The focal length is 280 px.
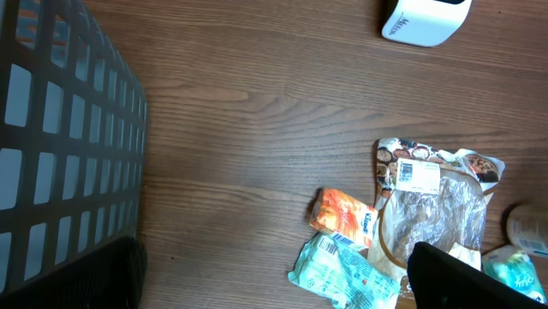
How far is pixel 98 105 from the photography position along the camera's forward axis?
7.97 inches

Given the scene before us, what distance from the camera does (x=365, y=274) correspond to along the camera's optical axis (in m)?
0.326

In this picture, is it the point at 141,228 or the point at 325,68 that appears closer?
the point at 141,228

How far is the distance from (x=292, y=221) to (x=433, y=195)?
17.7cm

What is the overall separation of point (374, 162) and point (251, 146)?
167 millimetres

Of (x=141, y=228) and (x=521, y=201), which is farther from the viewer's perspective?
(x=521, y=201)

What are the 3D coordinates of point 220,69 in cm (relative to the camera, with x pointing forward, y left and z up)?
(36.6, 7.2, 11.2)

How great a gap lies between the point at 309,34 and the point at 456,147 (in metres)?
0.259

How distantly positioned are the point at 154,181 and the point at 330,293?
25.7cm

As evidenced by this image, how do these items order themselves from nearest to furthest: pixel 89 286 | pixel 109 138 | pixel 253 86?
pixel 89 286, pixel 109 138, pixel 253 86

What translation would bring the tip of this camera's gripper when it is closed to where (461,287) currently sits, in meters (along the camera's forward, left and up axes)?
(-0.025, -0.048, 0.000)

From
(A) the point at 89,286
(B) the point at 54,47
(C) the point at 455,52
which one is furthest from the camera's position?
(C) the point at 455,52

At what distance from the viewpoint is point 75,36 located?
165 millimetres

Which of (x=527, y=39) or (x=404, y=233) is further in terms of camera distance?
(x=527, y=39)

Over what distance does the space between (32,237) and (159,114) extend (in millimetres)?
236

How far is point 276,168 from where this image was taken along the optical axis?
0.363 metres

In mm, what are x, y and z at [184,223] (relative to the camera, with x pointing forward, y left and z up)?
(348, 114, -86)

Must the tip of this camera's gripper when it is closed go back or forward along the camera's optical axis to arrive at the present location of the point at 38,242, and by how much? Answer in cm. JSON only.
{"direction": "forward", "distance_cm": 5.0}

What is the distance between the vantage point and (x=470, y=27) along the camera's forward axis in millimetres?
403

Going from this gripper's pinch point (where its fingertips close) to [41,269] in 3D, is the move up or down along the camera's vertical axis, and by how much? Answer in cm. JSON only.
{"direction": "down", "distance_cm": 2.8}

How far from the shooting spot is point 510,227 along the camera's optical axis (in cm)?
38.6

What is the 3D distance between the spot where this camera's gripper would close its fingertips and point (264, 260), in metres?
0.277

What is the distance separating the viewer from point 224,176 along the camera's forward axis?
35.6 centimetres

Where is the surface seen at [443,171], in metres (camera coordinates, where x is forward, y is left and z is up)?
(0.339, -0.206, -0.020)

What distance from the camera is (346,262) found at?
1.099 ft

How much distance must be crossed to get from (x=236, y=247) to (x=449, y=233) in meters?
0.258

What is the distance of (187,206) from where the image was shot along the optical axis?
349 mm
